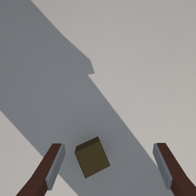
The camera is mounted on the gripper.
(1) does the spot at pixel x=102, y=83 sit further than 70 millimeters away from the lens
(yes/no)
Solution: yes
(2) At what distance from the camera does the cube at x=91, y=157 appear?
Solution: about 135 millimeters
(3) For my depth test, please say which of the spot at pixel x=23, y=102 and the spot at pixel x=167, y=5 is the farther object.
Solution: the spot at pixel x=167, y=5
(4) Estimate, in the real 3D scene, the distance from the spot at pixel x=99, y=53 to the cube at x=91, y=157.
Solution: about 115 millimeters
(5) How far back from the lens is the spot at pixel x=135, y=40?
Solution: about 175 millimeters
